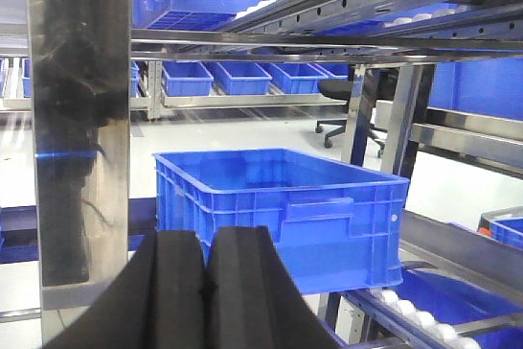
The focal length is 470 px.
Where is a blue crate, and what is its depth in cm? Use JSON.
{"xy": [284, 209], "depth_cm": 65.3}
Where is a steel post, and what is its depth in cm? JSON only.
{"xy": [77, 112], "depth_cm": 19.2}
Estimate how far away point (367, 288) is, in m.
0.733
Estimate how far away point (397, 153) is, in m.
1.137
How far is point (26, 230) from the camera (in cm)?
94.1
